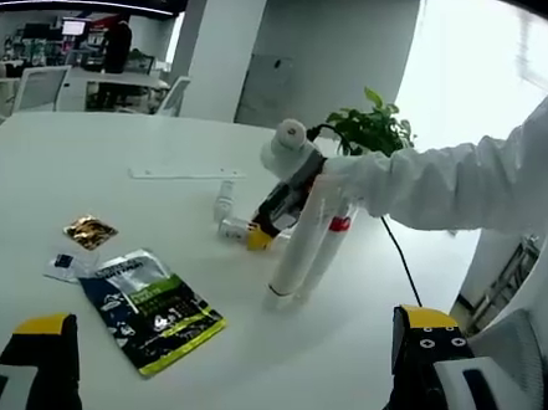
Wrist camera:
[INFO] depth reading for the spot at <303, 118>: 3.2 m.
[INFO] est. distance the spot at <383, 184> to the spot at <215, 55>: 2.9 m.
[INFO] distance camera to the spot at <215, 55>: 2.6 m.
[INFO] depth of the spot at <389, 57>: 2.2 m.
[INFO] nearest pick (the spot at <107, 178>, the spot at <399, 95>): The spot at <107, 178>.
